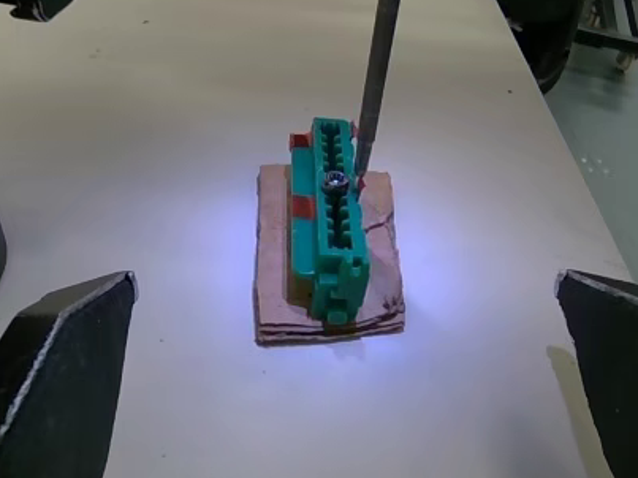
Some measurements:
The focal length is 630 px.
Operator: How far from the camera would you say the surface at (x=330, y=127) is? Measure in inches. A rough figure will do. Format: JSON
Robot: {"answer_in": 5}
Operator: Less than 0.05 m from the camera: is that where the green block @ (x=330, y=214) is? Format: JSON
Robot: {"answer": false}
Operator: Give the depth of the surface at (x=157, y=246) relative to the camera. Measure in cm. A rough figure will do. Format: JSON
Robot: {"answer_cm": 12}
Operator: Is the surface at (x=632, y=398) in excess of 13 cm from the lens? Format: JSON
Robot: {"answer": false}
